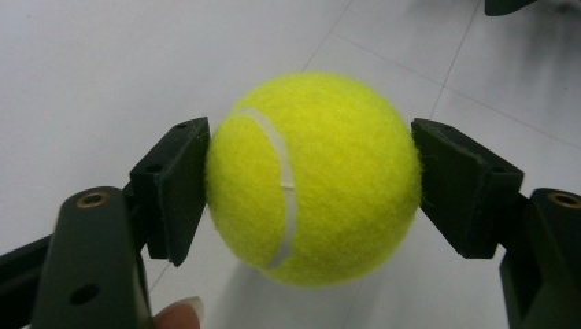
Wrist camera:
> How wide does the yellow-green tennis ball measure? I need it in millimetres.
~67 mm.
